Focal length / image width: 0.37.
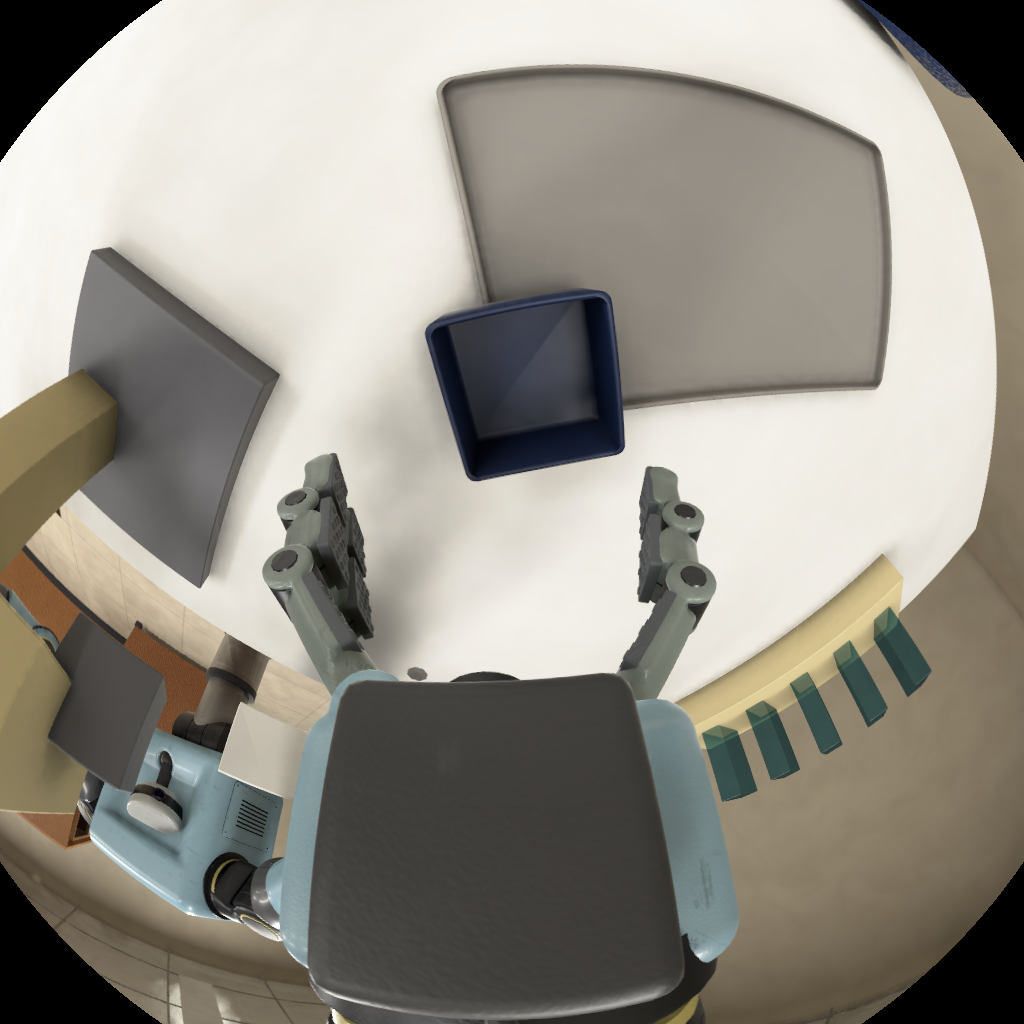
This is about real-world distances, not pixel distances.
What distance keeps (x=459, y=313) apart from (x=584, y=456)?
10.1cm

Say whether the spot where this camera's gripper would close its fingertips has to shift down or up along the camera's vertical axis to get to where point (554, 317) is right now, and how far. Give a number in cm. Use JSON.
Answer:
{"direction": "up", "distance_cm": 10.6}

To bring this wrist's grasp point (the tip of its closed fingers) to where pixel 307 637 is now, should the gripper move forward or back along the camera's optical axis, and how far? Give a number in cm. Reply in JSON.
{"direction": "back", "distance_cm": 7.5}

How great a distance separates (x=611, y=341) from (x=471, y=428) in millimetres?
106

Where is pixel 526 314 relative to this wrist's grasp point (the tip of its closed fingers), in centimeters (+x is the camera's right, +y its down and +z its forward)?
(1.5, -10.6, 5.1)

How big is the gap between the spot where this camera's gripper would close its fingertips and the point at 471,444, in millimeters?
85

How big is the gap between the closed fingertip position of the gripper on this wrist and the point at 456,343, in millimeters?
112

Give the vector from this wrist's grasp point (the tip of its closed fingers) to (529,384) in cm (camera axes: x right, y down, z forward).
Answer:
(1.7, -7.1, 7.7)

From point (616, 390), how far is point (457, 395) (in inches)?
3.43

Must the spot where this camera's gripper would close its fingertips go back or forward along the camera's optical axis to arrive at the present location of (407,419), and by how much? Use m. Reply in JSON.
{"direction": "forward", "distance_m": 0.104}

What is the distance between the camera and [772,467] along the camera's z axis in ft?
0.93

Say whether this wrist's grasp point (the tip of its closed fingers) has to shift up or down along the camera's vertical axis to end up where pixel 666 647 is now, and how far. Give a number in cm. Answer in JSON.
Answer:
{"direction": "down", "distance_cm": 4.0}

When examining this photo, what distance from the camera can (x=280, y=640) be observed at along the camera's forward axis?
0.40 metres

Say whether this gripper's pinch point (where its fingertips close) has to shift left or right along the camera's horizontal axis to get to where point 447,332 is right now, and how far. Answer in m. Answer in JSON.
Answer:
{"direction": "left", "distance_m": 0.031}

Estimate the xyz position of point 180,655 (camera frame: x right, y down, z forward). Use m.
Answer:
(-2.729, 1.181, 2.054)

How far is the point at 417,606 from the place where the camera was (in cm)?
36.3

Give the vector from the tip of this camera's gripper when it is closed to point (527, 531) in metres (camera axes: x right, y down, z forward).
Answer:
(0.019, 0.025, 0.167)

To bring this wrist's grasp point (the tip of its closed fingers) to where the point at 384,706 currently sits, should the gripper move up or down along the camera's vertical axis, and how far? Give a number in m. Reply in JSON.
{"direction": "down", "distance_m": 0.028}

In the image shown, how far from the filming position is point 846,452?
27.5 cm

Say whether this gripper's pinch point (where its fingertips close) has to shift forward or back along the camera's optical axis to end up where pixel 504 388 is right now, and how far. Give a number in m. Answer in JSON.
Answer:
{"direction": "forward", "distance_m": 0.078}
